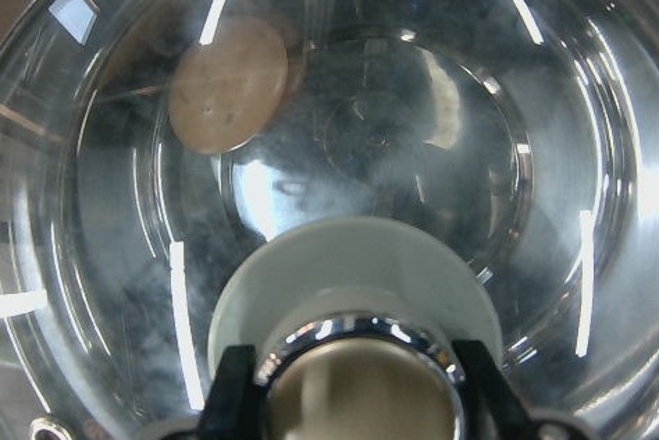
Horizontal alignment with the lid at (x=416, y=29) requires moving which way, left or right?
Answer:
right
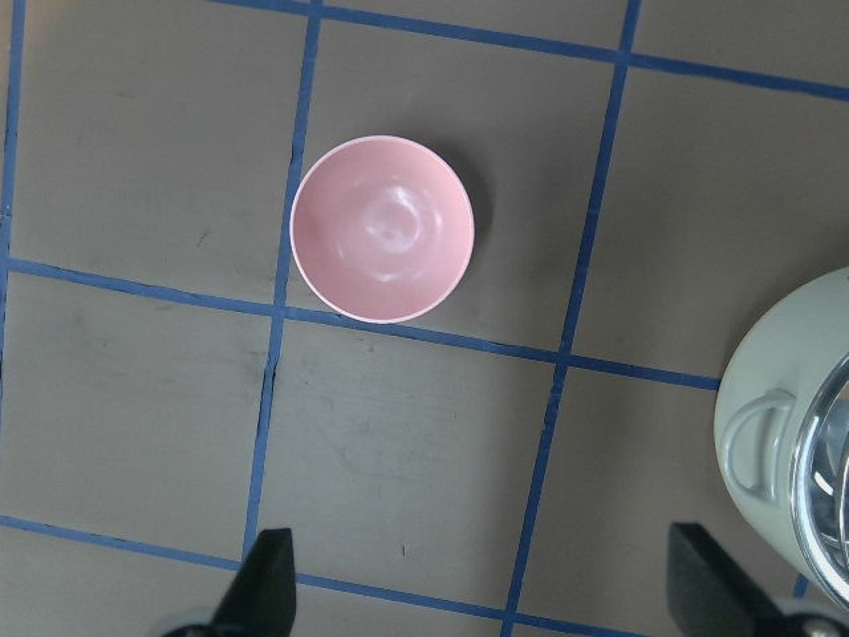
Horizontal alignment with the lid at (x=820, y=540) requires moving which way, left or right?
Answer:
right
